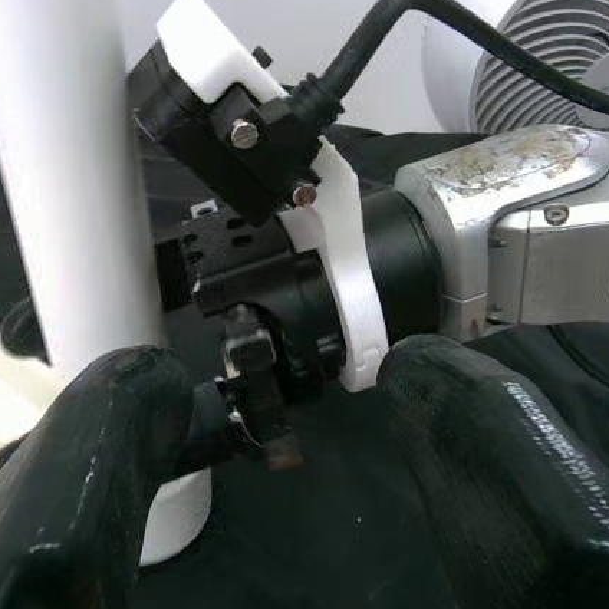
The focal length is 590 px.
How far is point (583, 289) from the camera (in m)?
0.172
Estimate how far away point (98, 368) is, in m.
0.085
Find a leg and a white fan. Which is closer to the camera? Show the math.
Leg: at (68, 167), depth ≈ 15.9 cm
White fan: at (572, 38), depth ≈ 43.6 cm
Compare the depths: 15.9 < 43.6
Closer to the camera: leg
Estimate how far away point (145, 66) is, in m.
0.141
